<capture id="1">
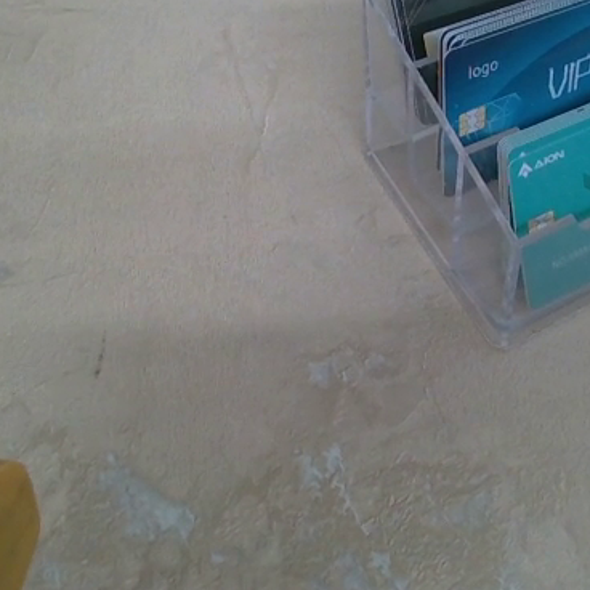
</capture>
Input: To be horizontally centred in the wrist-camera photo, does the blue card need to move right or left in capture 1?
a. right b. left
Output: b. left
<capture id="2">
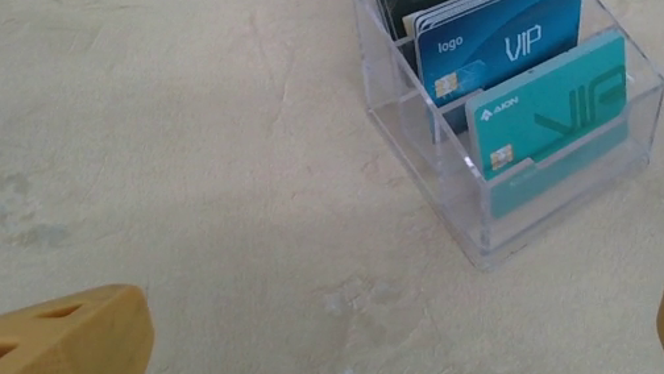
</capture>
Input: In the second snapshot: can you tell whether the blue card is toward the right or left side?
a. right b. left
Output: a. right
